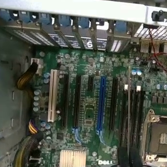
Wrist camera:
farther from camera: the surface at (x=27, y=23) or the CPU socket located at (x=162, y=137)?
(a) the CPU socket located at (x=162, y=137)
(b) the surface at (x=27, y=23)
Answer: a
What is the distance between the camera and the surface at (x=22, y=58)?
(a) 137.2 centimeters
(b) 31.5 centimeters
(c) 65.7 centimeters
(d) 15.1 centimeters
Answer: b
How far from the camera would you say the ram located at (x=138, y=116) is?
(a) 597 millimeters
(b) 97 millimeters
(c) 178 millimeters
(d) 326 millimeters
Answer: d
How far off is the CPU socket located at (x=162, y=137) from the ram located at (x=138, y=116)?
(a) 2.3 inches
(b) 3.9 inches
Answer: a
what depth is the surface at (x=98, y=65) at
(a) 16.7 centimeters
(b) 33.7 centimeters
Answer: b
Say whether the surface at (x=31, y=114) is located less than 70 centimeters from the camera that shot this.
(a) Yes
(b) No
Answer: a
